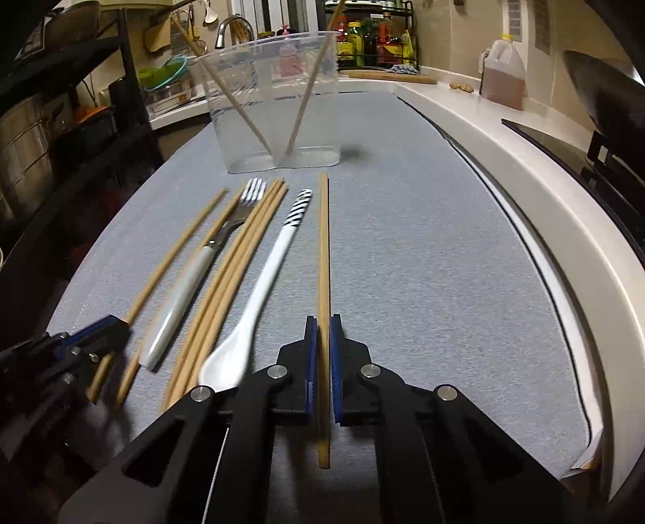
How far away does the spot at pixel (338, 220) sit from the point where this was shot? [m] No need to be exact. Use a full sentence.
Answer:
The distance between the lens and the spot at pixel (338, 220) is 0.20 metres.
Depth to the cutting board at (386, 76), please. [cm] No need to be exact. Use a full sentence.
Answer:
The camera is separated from the cutting board at (386, 76) by 58 centimetres.
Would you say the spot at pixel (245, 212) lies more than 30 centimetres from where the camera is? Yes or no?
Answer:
No
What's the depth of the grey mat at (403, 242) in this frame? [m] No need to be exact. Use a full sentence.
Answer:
The grey mat at (403, 242) has a depth from the camera of 0.17 metres.
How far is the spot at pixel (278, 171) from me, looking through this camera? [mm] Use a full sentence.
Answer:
The depth of the spot at pixel (278, 171) is 267 millimetres.
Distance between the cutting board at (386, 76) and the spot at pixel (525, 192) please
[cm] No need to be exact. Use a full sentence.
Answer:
The segment joining the cutting board at (386, 76) and the spot at pixel (525, 192) has a length of 66 centimetres.
